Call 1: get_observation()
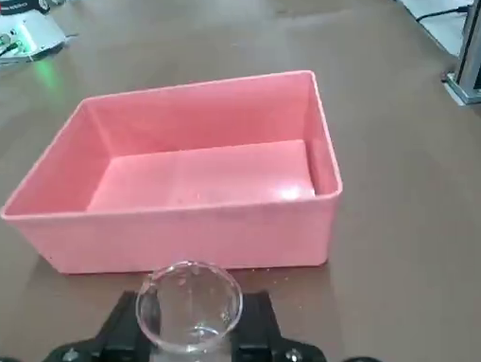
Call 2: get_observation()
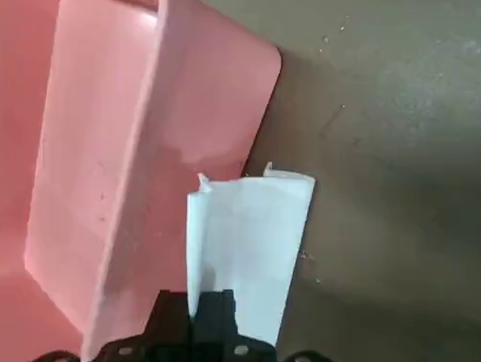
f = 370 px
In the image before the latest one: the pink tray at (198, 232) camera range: 0.334 m.
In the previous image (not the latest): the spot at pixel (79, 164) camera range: 0.475 m.
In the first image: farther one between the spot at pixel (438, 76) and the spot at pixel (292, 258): The spot at pixel (438, 76).
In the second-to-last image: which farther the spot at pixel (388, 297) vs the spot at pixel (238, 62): The spot at pixel (238, 62).
